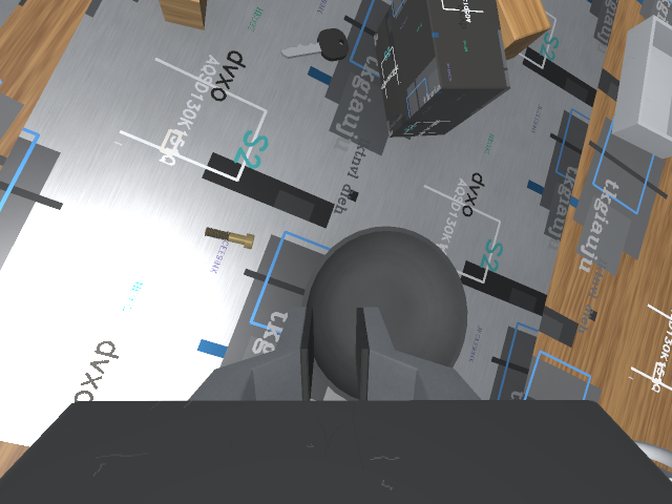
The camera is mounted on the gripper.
1. What's the distance to the bolt located at (231, 236) from the camera position, in cm? No need to be exact.
20 cm
2. What's the distance to the box located at (439, 63) from the camera position, in cm? No need to be exact.
18 cm
3. What's the distance to the block located at (521, 24) from the camera position, in cm? No need to be exact.
23 cm
4. What's the distance to the tray located at (655, 89) from the camera position, in cm? No need to be exact.
32 cm
5. What's the distance to the bowl located at (391, 285) from the camera position, in cm? No need to be exact.
23 cm
6. What's the distance to the key located at (322, 46) from the camera position, in cm? No need to be exact.
23 cm
7. need distance the bolt located at (231, 236) to the block located at (521, 24)
(in cm) No need to be exact.
25 cm
